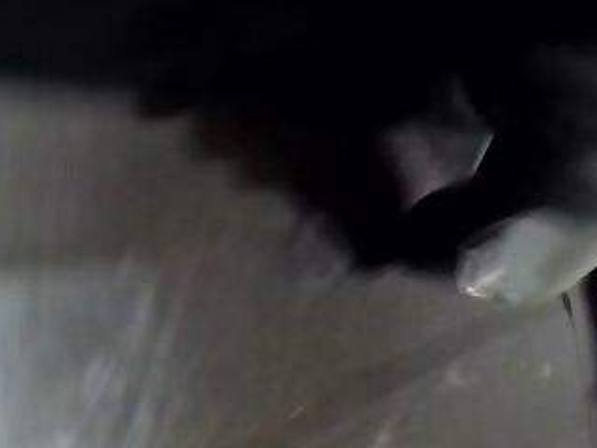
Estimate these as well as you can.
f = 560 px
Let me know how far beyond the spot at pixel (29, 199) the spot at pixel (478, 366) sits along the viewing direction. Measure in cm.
6.2
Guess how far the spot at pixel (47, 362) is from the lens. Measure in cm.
7.2
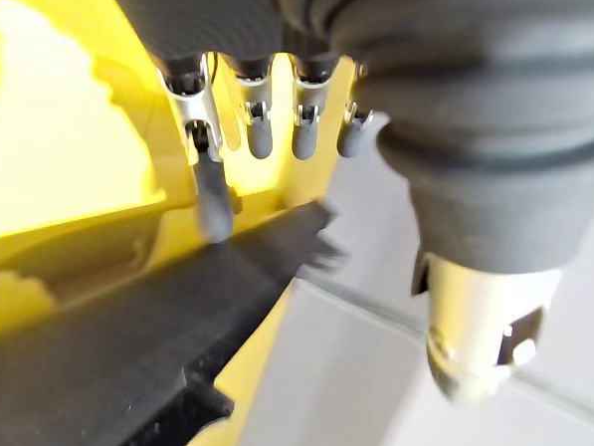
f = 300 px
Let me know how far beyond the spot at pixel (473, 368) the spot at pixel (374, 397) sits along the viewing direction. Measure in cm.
43.5
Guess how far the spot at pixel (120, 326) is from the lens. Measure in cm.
11.0
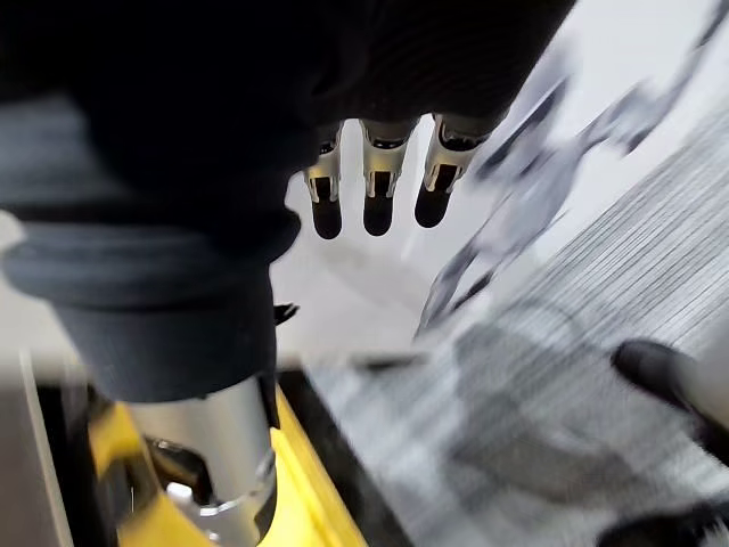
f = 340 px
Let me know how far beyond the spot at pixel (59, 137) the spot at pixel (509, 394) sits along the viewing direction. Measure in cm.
56.3
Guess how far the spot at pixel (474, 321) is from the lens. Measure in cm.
59.5
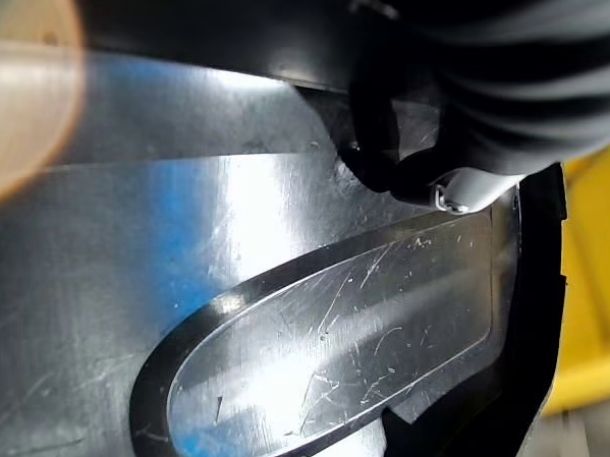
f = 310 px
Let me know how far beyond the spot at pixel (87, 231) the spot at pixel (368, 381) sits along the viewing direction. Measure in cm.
6.4
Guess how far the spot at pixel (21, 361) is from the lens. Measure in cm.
6.5
